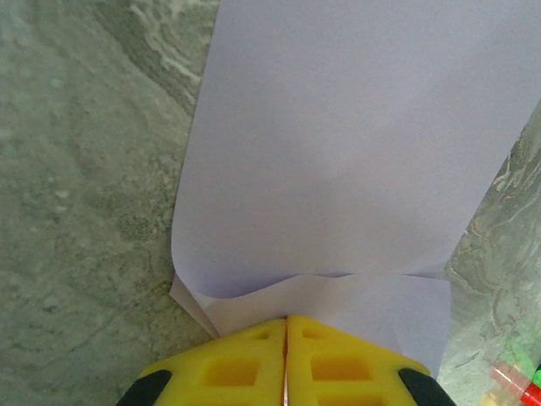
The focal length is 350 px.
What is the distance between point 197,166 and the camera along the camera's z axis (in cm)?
6.1

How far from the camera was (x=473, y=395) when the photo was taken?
0.758ft

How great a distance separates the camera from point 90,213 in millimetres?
55

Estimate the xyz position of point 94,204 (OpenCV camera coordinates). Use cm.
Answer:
(-2.8, 0.0, 5.5)

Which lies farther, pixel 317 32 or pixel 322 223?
pixel 322 223

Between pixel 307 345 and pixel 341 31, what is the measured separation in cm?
6.3

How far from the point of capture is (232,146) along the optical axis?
0.206 feet

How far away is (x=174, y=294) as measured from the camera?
0.069 metres

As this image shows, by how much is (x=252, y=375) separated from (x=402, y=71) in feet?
0.238

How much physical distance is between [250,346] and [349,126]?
5.2 centimetres

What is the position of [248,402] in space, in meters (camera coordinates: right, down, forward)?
(-0.004, 0.032, 0.055)

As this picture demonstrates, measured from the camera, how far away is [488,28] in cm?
8.4

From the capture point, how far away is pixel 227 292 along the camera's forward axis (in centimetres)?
7.6

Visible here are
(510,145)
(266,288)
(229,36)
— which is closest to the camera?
(229,36)

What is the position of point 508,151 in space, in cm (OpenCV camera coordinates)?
(8.2, -1.8, 11.5)

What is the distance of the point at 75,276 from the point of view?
58 millimetres

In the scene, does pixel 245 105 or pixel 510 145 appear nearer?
pixel 245 105

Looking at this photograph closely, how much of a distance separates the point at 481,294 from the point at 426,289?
0.058 m

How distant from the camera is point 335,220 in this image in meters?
0.084

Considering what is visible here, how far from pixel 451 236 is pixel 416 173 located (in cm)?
3.8

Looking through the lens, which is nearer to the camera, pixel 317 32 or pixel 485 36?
pixel 317 32

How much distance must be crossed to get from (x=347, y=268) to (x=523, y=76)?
7.9 cm

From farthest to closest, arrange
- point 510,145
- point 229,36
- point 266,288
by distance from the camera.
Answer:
point 510,145 > point 266,288 > point 229,36
